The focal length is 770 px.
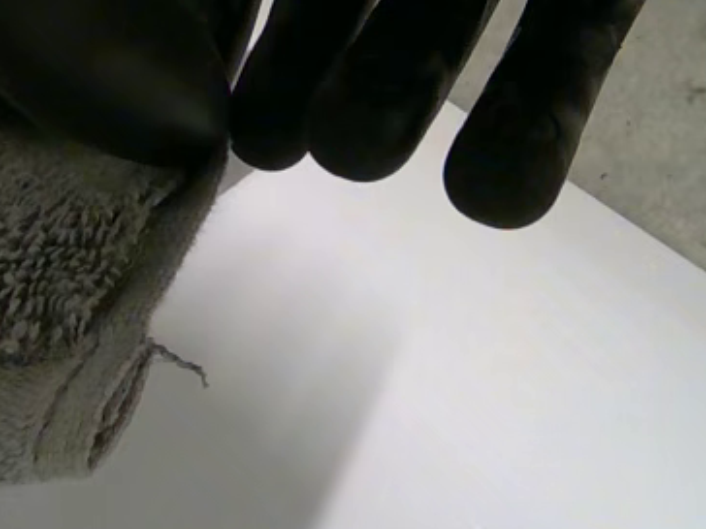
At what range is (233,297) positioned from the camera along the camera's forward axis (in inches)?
9.24

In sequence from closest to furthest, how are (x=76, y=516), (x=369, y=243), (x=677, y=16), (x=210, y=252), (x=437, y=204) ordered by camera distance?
(x=76, y=516)
(x=210, y=252)
(x=369, y=243)
(x=437, y=204)
(x=677, y=16)

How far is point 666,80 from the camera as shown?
1.954ft

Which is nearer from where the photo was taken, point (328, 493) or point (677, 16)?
point (328, 493)

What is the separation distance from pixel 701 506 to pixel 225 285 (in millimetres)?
195

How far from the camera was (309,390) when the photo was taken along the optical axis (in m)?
0.222

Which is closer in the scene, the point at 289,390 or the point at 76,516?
the point at 76,516

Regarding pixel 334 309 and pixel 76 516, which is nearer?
pixel 76 516

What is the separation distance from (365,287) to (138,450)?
133mm

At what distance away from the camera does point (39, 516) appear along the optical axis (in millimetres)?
143

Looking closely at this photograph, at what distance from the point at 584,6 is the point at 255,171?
0.697ft

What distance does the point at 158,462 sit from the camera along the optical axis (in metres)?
0.170

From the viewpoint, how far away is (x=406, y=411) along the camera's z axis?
9.47 inches

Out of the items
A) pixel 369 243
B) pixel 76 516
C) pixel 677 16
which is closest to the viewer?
pixel 76 516

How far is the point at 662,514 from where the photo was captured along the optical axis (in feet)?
0.913

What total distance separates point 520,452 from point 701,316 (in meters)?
0.304

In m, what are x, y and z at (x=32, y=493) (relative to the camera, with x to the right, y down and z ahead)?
(-0.063, 0.045, 0.146)

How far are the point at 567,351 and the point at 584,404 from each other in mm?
36

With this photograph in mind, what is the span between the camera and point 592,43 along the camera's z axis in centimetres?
11.4

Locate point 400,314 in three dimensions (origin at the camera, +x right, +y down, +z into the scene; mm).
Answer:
(17, 18, 286)

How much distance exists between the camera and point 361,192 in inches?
14.14

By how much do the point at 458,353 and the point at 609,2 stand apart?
189 mm

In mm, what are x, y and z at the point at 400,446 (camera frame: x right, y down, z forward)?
(13, 52, 226)
